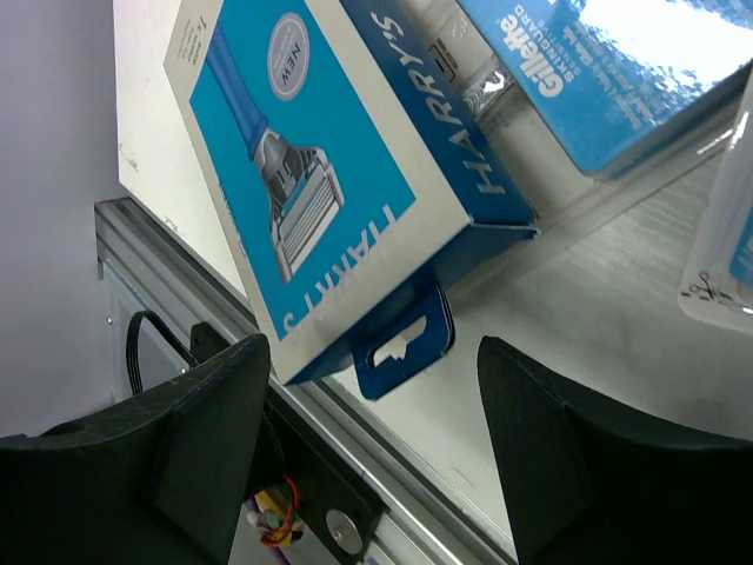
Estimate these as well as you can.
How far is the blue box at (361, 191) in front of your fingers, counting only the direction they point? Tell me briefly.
3 centimetres more.
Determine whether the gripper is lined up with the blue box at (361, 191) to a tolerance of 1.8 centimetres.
no
